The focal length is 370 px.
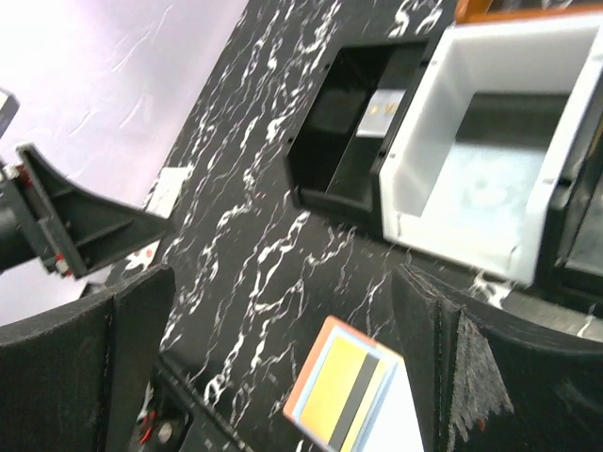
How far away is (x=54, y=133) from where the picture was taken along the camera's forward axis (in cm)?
59.3

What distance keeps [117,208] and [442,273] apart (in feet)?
0.91

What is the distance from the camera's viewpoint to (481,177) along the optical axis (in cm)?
32.6

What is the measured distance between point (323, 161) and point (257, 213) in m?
0.13

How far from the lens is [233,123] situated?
1.987 feet

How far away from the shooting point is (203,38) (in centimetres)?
71.1

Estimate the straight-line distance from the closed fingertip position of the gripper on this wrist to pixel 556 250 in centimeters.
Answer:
18.4

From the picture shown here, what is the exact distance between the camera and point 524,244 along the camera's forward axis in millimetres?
241

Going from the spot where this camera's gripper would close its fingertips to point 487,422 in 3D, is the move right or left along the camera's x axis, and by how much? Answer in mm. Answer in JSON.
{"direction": "right", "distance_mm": 47}

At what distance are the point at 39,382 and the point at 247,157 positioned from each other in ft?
1.64

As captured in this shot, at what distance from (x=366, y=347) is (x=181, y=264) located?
1.086 ft

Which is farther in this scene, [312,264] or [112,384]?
[312,264]

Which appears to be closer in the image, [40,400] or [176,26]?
[40,400]

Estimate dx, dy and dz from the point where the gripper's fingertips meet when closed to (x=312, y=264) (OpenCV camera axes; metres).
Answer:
(0.019, 0.021, 0.259)

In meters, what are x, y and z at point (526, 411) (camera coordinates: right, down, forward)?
(0.040, 0.033, 0.066)

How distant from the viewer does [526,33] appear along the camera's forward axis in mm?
271

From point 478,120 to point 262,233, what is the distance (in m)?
0.27

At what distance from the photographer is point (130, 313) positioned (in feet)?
0.35

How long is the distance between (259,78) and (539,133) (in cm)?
43.5

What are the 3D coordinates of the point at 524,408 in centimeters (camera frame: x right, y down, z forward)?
(4.0, 3.2, 6.5)

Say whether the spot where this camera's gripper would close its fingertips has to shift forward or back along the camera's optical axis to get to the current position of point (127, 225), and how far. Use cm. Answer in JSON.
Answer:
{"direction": "forward", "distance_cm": 14.8}

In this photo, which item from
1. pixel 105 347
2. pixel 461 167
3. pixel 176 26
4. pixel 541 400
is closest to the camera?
pixel 541 400

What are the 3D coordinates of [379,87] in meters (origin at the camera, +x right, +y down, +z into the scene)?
(0.090, -0.166, 0.430)

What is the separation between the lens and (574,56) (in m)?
0.27

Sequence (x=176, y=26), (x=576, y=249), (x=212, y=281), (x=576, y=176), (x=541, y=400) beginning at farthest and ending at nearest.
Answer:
(x=176, y=26) → (x=212, y=281) → (x=576, y=249) → (x=576, y=176) → (x=541, y=400)

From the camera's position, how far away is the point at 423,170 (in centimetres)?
32.6

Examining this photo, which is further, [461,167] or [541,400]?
[461,167]
